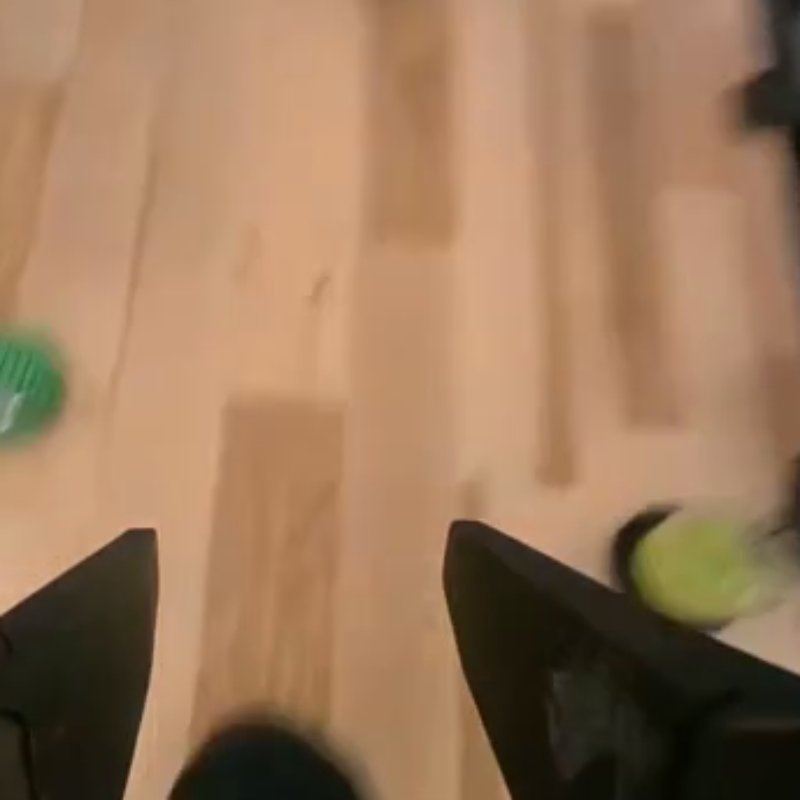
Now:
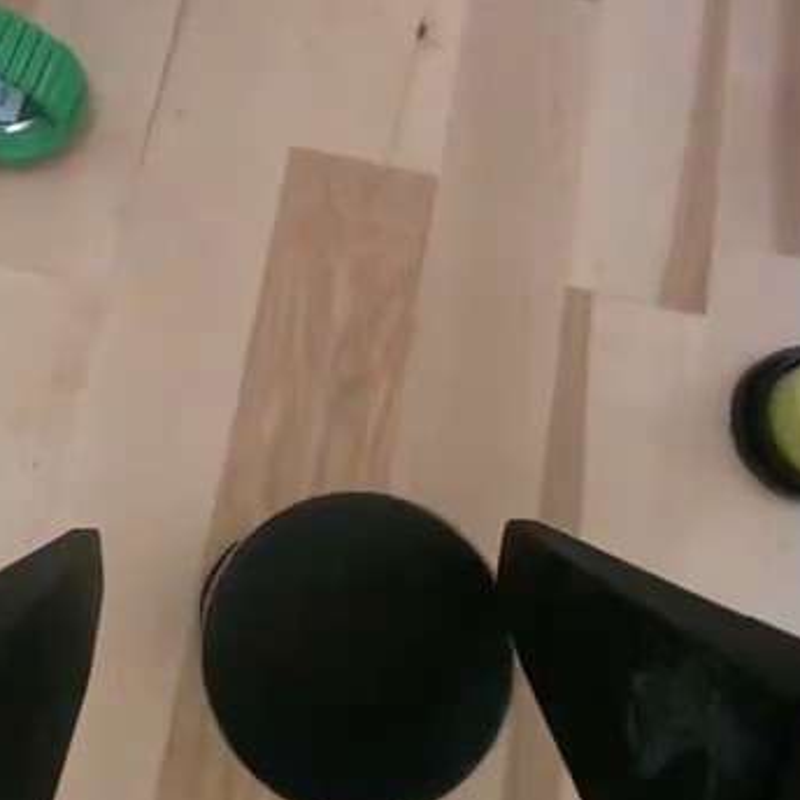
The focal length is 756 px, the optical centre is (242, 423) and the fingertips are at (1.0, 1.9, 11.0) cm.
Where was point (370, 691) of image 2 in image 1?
out of view
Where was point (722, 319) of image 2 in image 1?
[591, 489]
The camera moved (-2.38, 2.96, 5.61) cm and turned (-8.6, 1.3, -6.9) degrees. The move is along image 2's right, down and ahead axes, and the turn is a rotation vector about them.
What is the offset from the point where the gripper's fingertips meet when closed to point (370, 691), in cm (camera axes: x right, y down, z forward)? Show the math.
Same point in image 1: out of view, so can't triangulate
Depth by eye ~ 10.6 cm
Right of the camera = (x - centre x) * depth / focal length = (370 - 242) * 10.6 / 756 = 1.8 cm
Down from the camera = (y - centre y) * depth / focal length = (691 - 423) * 10.6 / 756 = 3.8 cm
Offset = (right, down, depth) - fingertips = (1.8, 3.8, 10.6) - (1.0, 1.9, 11.0) = (0.8, 1.9, -0.4) cm
Between the fingers? maybe
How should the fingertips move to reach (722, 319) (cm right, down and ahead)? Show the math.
Same point in image 1: (591, 489)
Lens distortion: small
Without the rotation = (591, 489) rotated by (8.6, -1.3, 6.9) degrees = (565, 415)
Disparity in x = 565 - 722 = -157 px
Pixels from centre = 565 - 242 = 323 px
Depth = (focal length * move right - pixels from centre * move ahead) / disparity = (756 * (-2.38) - 323 * 5.61) / (-157) = (-1799.28 - 1812.03) / (-157) = -3611.31 / (-157) = 23.0 cm
Right of the camera ~ 14.8 cm
Down from the camera ~ -3.2 cm
Offset = (right, down, depth) - fingertips = (14.8, -3.2, 23.0) - (1.0, 1.9, 11.0) = (13.8, -5.1, 12.0) cm
Between the fingers? no
